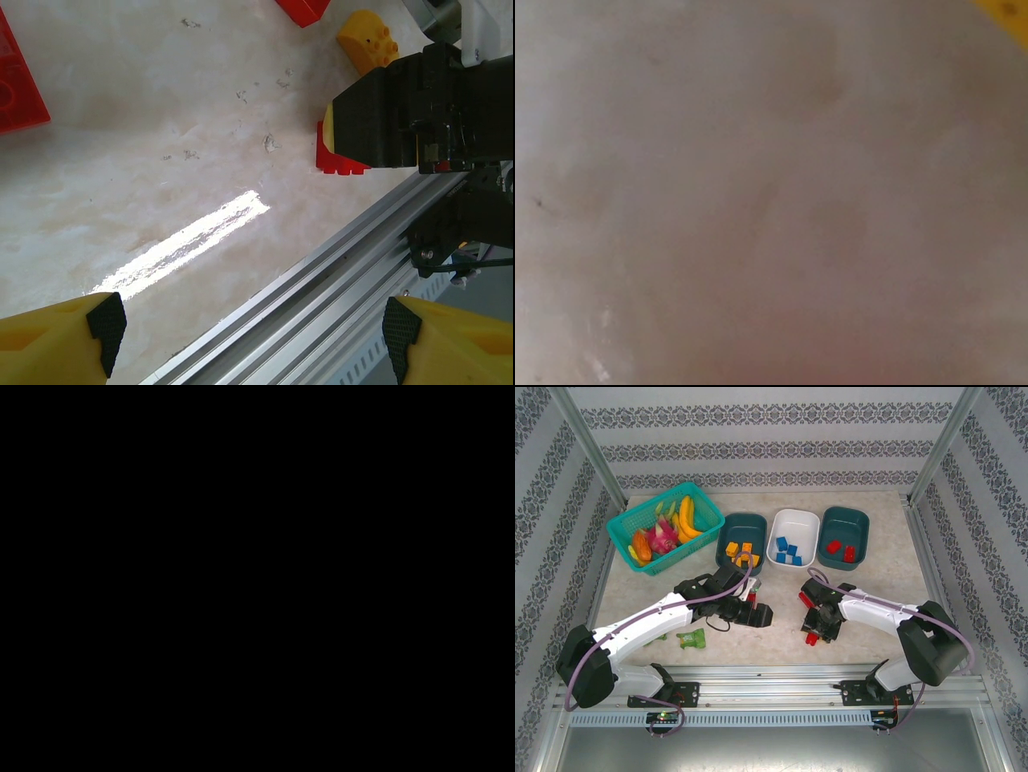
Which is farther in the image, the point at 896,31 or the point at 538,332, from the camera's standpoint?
the point at 538,332

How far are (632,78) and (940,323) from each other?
0.04m

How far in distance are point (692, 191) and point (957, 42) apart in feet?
0.11

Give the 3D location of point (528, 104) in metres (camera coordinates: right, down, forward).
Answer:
(-0.027, -0.009, 0.077)

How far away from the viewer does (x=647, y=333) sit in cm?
8.7

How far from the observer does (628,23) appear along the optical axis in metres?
0.07

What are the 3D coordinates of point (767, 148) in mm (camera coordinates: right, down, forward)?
(0, -5, 74)

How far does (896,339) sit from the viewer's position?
0.266 ft

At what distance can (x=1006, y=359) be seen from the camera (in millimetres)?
79

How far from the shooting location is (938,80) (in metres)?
0.07

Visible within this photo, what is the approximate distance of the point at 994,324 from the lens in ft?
0.26

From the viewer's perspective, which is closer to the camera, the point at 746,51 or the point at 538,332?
the point at 746,51

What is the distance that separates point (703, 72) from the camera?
2.85 inches

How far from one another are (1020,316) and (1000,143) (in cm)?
2.1

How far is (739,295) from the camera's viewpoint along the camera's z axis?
83mm

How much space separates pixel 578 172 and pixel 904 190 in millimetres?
37

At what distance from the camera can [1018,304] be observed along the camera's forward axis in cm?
7.6

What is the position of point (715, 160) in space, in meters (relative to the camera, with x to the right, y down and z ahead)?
(-0.006, -0.003, 0.076)
